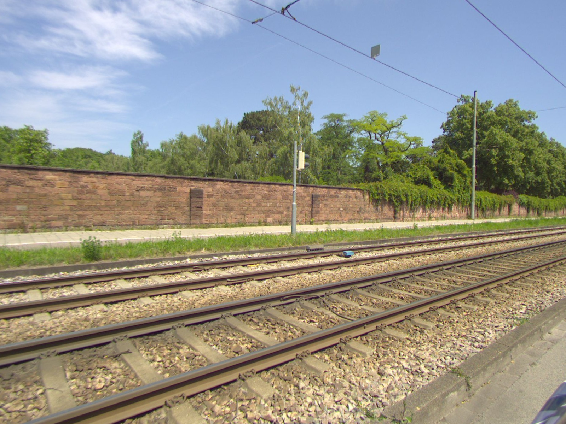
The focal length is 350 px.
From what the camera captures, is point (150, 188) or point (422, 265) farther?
point (150, 188)

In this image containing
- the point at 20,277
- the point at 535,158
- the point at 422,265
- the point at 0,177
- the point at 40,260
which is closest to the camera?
the point at 20,277

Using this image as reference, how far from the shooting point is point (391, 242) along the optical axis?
13427 millimetres

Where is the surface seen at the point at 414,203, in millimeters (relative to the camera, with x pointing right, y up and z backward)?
(9471, 606, -25015)

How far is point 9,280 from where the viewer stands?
20.5 feet

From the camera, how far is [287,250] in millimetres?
10202

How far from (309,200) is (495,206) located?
92.2 feet

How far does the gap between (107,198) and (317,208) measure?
1034 cm

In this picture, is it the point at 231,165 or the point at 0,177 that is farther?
the point at 231,165

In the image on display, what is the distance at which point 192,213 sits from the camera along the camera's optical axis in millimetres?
14634

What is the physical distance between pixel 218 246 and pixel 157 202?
18.7 ft

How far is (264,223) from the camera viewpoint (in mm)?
17005

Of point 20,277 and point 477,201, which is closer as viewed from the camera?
point 20,277

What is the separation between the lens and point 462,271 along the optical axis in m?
8.18

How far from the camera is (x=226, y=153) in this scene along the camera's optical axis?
4935 cm

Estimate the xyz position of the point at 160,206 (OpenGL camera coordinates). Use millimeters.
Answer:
(-4806, 219, -13930)

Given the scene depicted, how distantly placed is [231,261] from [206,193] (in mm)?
7387

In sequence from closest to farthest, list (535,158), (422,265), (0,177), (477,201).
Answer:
(422,265), (0,177), (477,201), (535,158)

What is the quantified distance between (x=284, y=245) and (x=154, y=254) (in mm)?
3732

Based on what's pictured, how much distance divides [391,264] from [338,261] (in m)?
1.57

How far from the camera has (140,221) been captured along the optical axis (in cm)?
1347

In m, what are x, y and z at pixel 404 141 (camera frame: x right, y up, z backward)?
(15.61, 8.70, -44.63)

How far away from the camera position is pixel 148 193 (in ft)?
44.7
